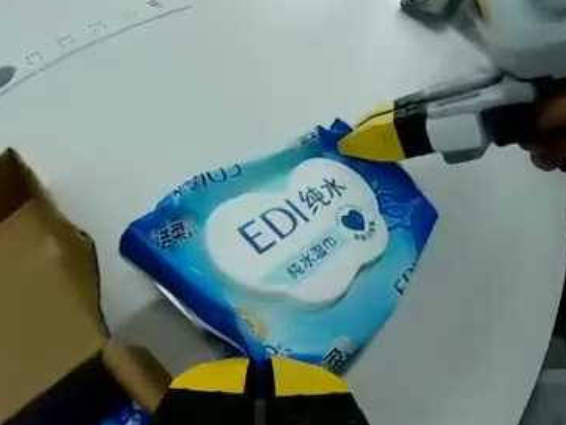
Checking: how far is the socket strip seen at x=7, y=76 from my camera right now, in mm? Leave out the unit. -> 262
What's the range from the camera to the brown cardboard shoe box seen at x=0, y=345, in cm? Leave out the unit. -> 9.7
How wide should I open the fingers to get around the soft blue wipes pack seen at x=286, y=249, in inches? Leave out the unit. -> 4.3
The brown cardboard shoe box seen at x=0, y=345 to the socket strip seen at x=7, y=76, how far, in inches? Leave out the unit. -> 12.2
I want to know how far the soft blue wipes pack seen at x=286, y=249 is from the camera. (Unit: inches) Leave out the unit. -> 5.7
